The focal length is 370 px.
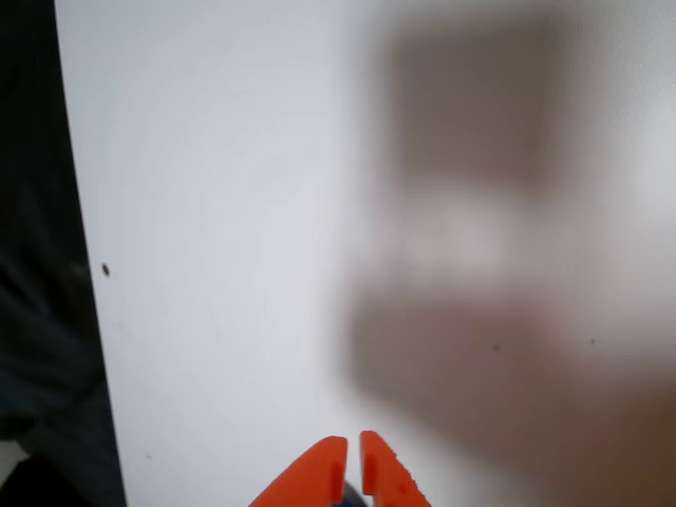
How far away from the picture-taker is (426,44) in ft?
0.301

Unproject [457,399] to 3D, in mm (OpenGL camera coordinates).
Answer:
(40, -46, -119)

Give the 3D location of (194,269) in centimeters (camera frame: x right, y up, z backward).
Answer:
(-6.4, -0.5, -16.7)

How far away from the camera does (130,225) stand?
182mm

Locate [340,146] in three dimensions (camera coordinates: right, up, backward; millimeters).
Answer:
(1, 34, -112)

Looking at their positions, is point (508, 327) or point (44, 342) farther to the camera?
point (44, 342)

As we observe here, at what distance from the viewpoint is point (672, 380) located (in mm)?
88

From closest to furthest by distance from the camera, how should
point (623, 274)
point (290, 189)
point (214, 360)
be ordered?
point (623, 274) < point (290, 189) < point (214, 360)

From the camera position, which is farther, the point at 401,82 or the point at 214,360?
the point at 214,360

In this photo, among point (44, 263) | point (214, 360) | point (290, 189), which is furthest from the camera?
point (44, 263)

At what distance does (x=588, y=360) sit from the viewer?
0.316 ft

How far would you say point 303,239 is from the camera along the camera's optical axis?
0.130 m

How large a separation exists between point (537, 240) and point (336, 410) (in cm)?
10.1

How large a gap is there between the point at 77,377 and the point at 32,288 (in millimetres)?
135

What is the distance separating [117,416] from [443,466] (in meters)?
0.246

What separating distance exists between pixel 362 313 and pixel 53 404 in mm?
490

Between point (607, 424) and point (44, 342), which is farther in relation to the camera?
point (44, 342)

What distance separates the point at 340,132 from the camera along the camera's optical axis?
11.0 cm

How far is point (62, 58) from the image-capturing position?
17.0 cm

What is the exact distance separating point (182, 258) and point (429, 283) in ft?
0.376

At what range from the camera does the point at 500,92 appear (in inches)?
3.44

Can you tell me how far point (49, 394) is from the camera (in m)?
0.422

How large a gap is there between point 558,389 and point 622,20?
9.0 centimetres
